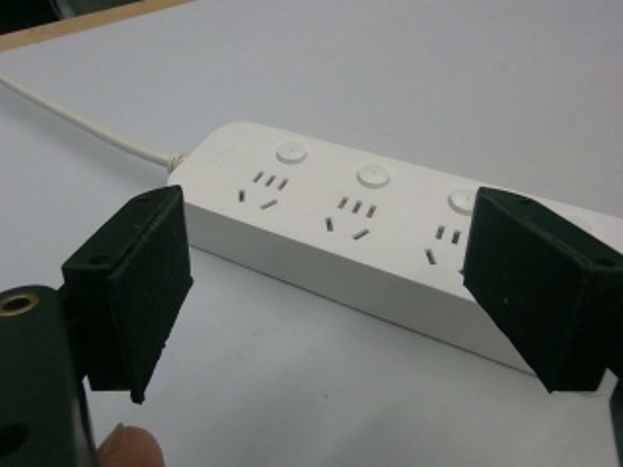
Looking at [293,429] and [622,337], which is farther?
[293,429]

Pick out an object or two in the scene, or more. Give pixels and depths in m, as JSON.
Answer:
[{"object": "power strip", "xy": [372, 224], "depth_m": 0.177}]

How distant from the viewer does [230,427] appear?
0.151 metres

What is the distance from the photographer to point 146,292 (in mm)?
81

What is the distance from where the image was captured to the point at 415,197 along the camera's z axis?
0.188 metres

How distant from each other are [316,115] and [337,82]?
0.050m

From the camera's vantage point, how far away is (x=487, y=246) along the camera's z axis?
10.0 centimetres

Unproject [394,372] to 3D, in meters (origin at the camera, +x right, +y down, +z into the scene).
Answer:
(0.032, 0.054, 0.165)

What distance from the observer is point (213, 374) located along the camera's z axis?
0.164m

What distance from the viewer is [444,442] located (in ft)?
0.484

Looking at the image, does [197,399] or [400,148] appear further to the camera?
[400,148]

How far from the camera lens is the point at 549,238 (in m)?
0.082

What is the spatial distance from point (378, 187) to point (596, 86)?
0.774ft

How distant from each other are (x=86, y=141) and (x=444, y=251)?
0.235 m

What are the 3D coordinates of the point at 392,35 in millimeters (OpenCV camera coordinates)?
(73, -179, 384)

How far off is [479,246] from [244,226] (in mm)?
104

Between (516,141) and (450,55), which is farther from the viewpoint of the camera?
(450,55)

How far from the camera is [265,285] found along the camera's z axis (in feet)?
0.634
